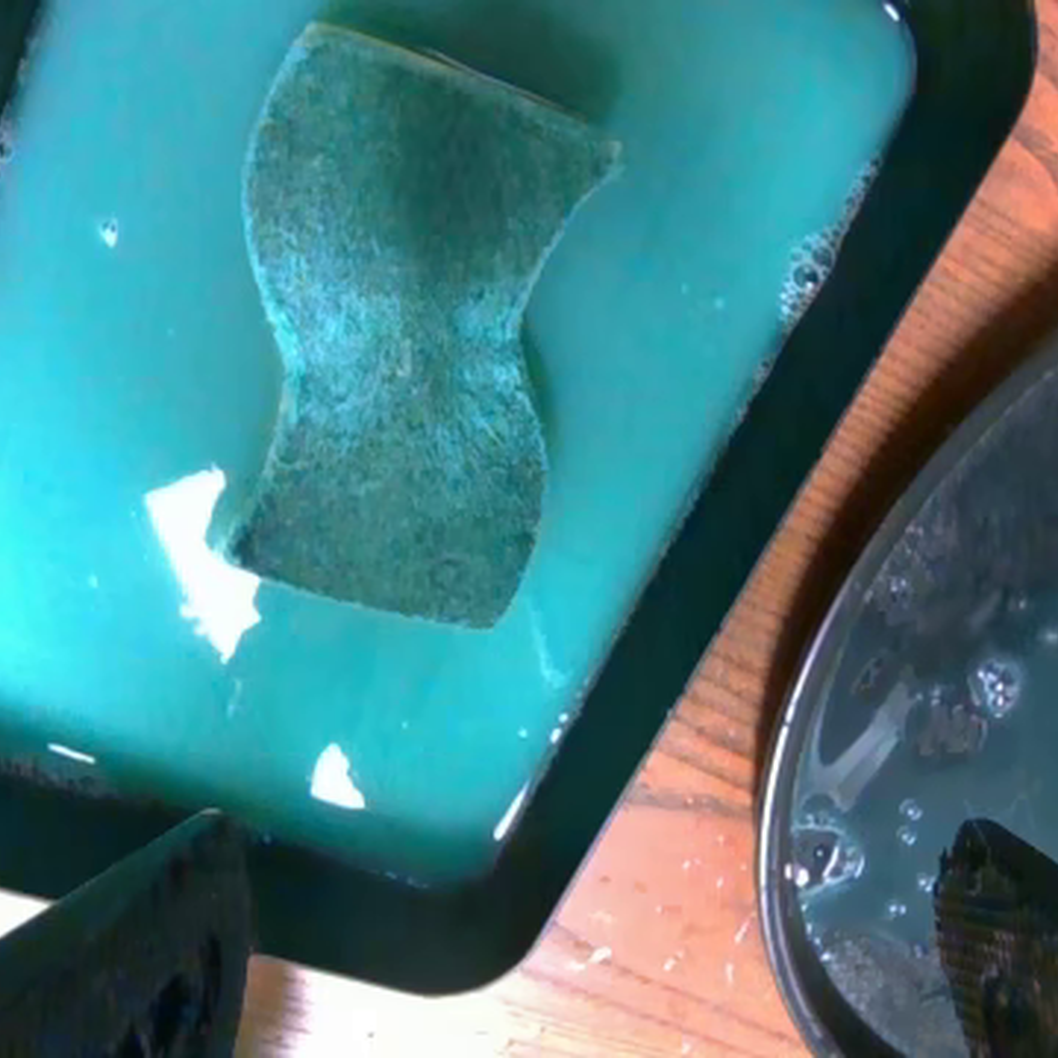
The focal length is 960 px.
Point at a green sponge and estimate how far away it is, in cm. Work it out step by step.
Position in the image: (401, 324)
Opposite edges: (338, 601), (452, 63)
Apparent size = √((452 - 338)² + (601 - 63)²) = 550 px
Real size ≈ 11.5 cm
Distance = focal length × real size / apparent size = 960 × 11.5 / 550 = 20.1 cm
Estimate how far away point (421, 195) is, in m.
0.193
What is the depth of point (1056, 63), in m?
0.228
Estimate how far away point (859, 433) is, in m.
0.255
